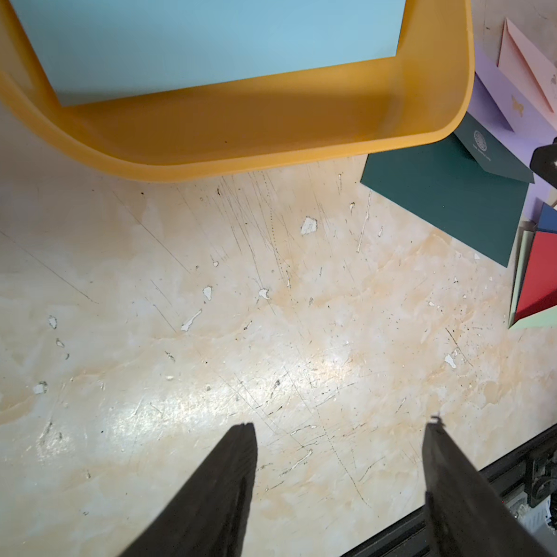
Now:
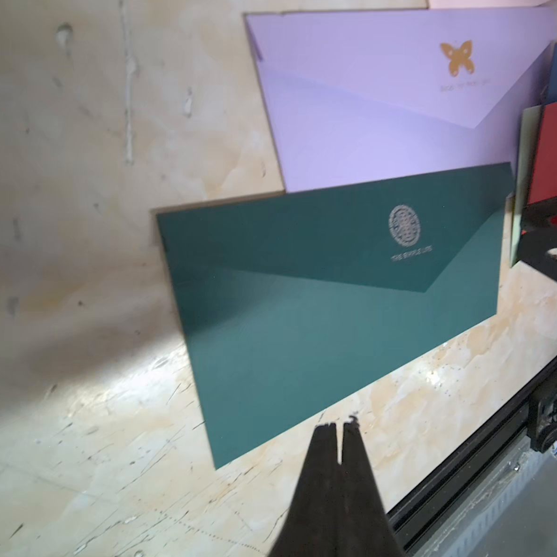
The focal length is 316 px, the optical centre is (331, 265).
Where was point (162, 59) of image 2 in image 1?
[376, 215]
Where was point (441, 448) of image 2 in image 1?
hidden
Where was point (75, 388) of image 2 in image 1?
[315, 344]
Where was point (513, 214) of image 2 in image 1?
[516, 310]
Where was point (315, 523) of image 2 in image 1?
on the gripper
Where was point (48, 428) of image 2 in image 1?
[303, 360]
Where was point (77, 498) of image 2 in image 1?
[300, 402]
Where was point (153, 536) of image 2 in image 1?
[317, 443]
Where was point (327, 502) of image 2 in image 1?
on the gripper
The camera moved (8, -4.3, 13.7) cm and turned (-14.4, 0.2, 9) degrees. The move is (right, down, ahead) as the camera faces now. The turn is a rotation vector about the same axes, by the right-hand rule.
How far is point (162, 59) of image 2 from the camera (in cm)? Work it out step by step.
In image 1: (376, 215)
Lens distortion: small, but non-square pixels can throw off triangulation
Depth by eye ≈ 10.3 cm
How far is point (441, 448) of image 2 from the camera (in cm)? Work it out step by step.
In image 1: hidden, so can't triangulate
Depth by eye ≈ 25.1 cm
